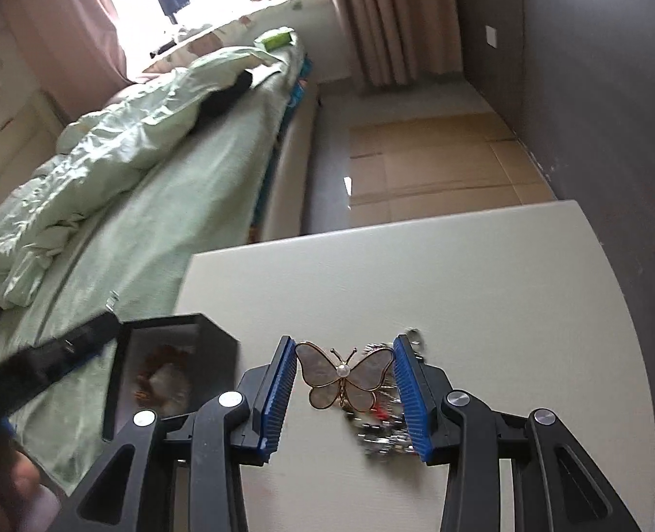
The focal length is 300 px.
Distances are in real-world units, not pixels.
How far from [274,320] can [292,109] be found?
833 mm

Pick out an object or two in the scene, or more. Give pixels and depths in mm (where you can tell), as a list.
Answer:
- bed [148,210]: 459 mm
- butterfly [342,381]
- worktop [487,297]: 210 mm
- box [172,374]: 214 mm

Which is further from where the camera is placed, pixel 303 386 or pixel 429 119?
pixel 429 119

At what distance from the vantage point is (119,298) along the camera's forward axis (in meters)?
0.334

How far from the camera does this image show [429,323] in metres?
0.215

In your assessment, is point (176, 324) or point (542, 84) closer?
point (176, 324)

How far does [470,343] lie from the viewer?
195 millimetres

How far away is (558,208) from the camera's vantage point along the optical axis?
8.93 inches

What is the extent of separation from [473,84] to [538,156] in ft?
2.354

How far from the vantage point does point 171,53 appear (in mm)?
1261

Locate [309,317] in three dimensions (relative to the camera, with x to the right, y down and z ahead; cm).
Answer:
(-1.5, 4.4, 24.9)

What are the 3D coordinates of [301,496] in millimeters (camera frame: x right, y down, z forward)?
(-21, 163, 164)

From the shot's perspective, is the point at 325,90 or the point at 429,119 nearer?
the point at 429,119

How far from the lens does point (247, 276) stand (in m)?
0.295

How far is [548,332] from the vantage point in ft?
0.577

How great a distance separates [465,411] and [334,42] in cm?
171.0

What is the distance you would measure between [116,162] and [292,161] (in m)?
0.488

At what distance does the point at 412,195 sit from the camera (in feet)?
2.985
